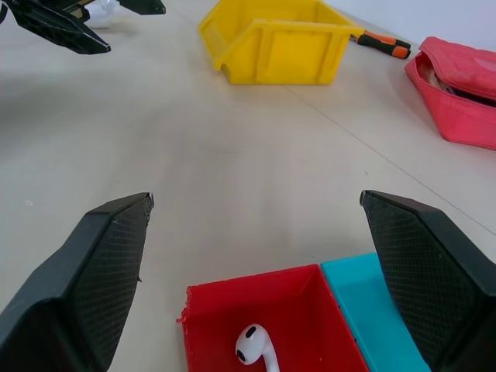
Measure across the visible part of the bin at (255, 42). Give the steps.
True span: about 19.1 cm
Edges: (204, 42), (347, 42)
Span in the image = 347 - 204 = 143 px
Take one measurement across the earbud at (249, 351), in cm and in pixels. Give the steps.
True span: about 2.1 cm
Edges: (236, 355), (273, 345)
Span in the image = sqrt((273 - 236)^2 + (355 - 345)^2) = 38 px
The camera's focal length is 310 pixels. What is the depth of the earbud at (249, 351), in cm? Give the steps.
Distance from the camera = focal length * true span / span in the image = 310 * 2.1 / 38 = 17.1 cm
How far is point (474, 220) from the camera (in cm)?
27.8
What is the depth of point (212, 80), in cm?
40.7
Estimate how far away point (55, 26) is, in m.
0.24
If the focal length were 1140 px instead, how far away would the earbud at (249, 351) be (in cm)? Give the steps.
Distance from the camera = focal length * true span / span in the image = 1140 * 2.1 / 38 = 63.0 cm
